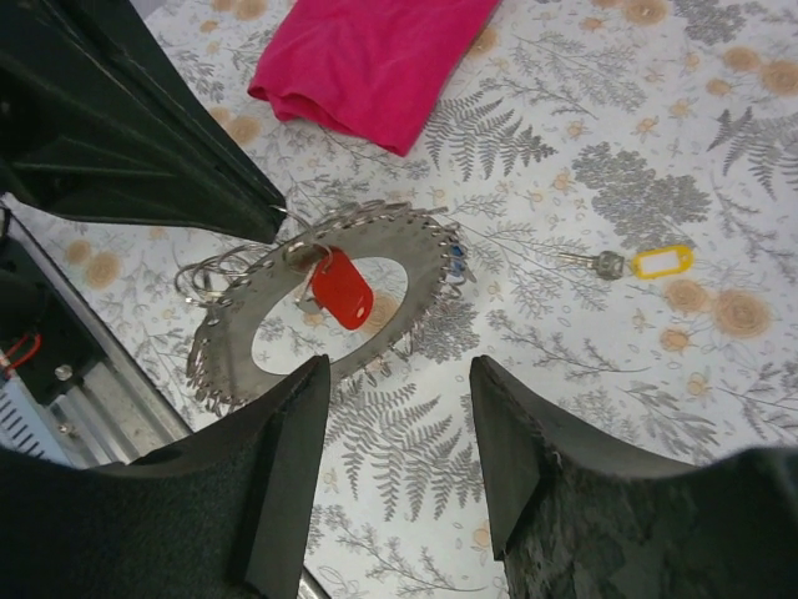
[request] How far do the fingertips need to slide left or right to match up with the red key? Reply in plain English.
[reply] Taken left-right from the claw, the red key is located 25 millimetres left.
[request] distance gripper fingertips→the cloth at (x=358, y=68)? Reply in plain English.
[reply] Distance from the claw tips to the cloth at (x=358, y=68) is estimated at 425 millimetres.
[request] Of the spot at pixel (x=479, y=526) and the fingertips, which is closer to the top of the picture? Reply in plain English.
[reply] The fingertips are nearer the top of the picture than the spot at pixel (x=479, y=526).
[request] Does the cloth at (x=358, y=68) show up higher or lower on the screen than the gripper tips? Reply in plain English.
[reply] In the photo, the cloth at (x=358, y=68) appears higher than the gripper tips.
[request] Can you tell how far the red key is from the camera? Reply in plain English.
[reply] The estimated depth of the red key from the camera is 201 millimetres.
